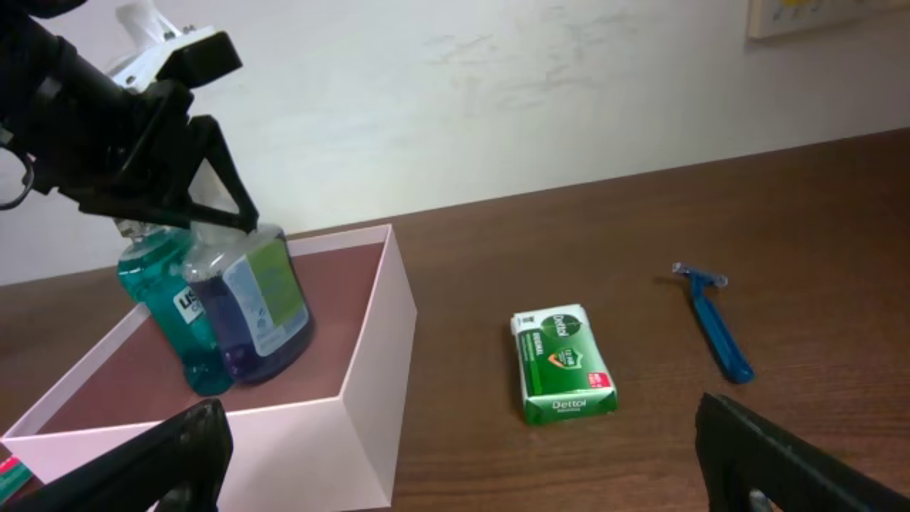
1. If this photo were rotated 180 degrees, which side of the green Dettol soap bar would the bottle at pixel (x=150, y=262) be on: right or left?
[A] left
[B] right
[B]
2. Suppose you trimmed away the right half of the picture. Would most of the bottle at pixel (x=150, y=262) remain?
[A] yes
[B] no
[A]
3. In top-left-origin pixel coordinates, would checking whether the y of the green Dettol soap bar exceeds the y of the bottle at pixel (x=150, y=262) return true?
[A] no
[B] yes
[B]
